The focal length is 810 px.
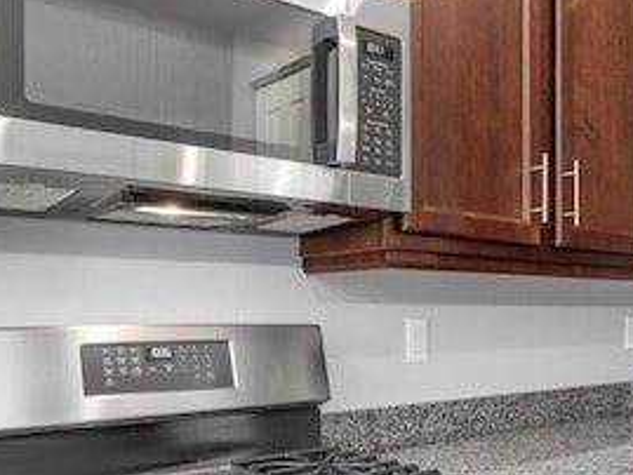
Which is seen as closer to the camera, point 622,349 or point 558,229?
point 558,229

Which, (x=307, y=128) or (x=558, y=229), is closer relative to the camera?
(x=307, y=128)

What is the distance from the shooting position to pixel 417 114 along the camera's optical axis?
1.61 metres

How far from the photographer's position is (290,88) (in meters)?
1.42

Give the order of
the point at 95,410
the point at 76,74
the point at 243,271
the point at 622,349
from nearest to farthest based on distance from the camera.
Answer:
the point at 76,74
the point at 95,410
the point at 243,271
the point at 622,349

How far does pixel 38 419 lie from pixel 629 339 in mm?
1942

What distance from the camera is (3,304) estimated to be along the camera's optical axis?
1.45 metres

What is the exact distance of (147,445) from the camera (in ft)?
4.88

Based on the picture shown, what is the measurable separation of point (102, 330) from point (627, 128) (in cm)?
138

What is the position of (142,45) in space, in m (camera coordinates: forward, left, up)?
(1.26, 0.26, 0.29)

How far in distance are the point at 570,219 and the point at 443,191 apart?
0.41 metres

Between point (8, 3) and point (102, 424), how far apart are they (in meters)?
0.70

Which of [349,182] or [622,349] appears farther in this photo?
[622,349]

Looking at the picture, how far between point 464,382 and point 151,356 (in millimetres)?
926

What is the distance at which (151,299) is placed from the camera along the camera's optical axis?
160 cm

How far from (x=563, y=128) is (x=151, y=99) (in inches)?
40.5

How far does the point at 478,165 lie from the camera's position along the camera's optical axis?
1.71 m

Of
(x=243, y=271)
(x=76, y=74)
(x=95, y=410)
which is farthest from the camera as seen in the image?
(x=243, y=271)

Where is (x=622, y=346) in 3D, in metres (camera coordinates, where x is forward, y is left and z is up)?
(2.57, -1.01, -0.36)

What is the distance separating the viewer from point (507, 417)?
2.16 meters

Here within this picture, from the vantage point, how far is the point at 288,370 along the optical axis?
167cm

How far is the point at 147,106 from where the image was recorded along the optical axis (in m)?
1.25

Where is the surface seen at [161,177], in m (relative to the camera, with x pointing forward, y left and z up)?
(1.24, 0.23, 0.09)
